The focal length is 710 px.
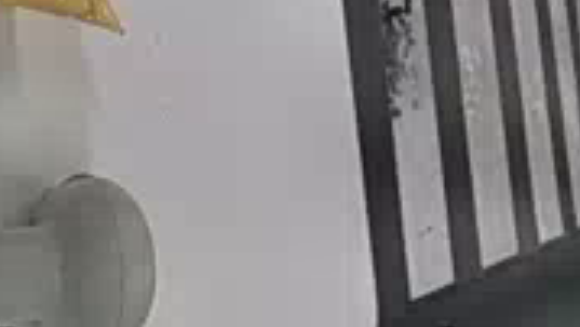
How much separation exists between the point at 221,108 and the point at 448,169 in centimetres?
249.8

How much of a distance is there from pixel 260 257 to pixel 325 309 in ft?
0.27

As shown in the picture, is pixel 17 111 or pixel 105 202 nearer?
pixel 105 202

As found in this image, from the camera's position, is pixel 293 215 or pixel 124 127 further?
pixel 293 215

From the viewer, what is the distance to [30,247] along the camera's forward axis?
23.5 centimetres

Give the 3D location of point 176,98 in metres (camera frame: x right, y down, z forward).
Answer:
(-0.062, -0.035, 0.379)

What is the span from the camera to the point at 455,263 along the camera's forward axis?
275.6 centimetres

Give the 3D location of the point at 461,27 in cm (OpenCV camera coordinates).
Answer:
(75.4, -60.3, 312.7)

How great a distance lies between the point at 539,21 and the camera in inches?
170.90

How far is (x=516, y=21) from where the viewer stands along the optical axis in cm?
390.6

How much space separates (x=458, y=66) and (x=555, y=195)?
1.56 meters

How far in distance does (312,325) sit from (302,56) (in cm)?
18.3

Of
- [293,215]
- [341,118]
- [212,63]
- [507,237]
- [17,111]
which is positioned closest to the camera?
[17,111]

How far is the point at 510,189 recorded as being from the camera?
3.45 m

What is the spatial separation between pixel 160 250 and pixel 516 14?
12.774 ft

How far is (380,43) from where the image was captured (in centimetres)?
240.1

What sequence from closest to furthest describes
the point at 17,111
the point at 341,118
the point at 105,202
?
the point at 105,202
the point at 17,111
the point at 341,118

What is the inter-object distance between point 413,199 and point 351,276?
200.6 cm

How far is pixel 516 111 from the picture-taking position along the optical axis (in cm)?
370.5

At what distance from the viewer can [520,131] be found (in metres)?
3.70

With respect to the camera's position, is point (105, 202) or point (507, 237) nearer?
point (105, 202)

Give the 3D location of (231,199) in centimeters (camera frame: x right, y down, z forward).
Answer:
(-3.4, 2.1, 41.1)

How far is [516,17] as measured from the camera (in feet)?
12.84
